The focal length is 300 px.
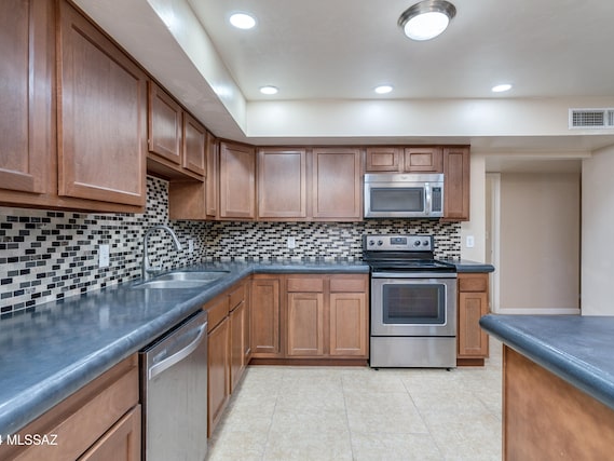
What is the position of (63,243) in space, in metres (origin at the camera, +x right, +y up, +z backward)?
(-1.17, -0.06, -1.46)

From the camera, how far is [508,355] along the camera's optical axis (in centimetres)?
110

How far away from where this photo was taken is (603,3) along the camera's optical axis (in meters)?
1.58

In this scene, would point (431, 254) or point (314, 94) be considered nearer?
point (314, 94)

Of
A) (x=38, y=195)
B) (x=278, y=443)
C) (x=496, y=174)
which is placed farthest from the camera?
(x=496, y=174)

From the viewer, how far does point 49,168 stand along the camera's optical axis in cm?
102

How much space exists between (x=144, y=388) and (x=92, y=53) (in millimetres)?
1285

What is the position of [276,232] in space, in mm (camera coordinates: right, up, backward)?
(-326, -23, -3269)

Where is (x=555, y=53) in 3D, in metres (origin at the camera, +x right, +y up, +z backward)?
(1.66, 1.18, -2.01)

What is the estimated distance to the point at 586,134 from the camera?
2.67 metres

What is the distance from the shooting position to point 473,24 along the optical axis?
173cm

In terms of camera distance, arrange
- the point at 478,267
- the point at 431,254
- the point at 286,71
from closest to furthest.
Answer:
1. the point at 286,71
2. the point at 478,267
3. the point at 431,254

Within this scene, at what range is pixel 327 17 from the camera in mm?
1683

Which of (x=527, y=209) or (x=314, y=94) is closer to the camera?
(x=314, y=94)

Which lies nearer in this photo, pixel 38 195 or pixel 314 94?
pixel 38 195

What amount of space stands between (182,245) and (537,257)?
473cm

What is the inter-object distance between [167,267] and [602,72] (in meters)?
3.65

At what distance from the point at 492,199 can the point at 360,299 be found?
2996mm

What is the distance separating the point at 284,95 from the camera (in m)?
2.67

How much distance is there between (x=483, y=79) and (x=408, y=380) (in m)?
2.50

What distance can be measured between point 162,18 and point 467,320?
3.01 metres

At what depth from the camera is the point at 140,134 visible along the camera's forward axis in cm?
153

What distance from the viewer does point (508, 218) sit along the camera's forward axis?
4.35 metres
